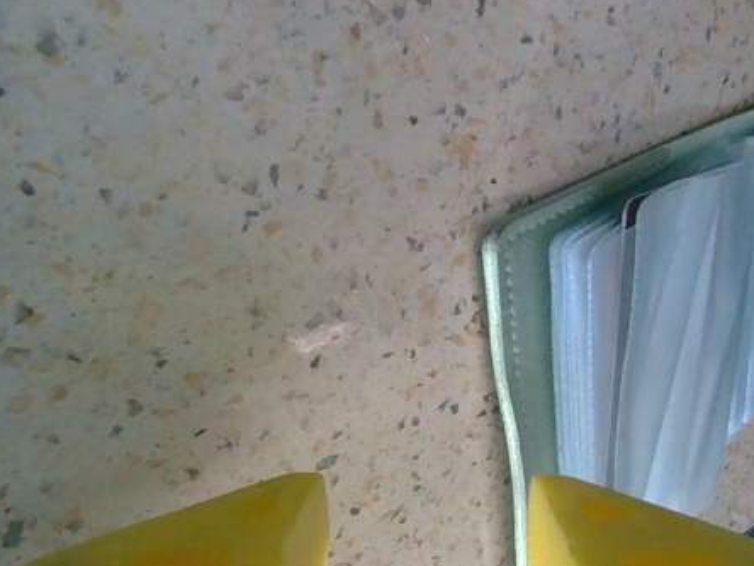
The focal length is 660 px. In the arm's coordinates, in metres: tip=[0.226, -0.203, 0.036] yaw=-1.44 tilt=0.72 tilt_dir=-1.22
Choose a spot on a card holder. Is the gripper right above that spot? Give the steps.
Card holder: at (673, 316)
Where the gripper would land: (324, 426)
Offset right in the picture ≈ 0.083 m
Offset up in the picture ≈ 0.002 m
Picture right, in the arm's axes = (cos(yaw), sin(yaw)) = (cos(-1.44), sin(-1.44)) = (0.130, -0.991)
Picture up, in the arm's axes = (-sin(yaw), cos(yaw)) = (0.991, 0.130)
Move = offset right * picture right + offset up * picture up = 0.083 * (0.130, -0.991) + 0.002 * (0.991, 0.130) = (0.013, -0.082) m
Goal = tip + move = (0.226, -0.203) + (0.013, -0.082) = (0.239, -0.285) m
Length of the move = sqrt(0.013^2 + (-0.082)^2) = 0.083 m
Lined up (within 0.02 m)? 0.083 >= 0.02, so no
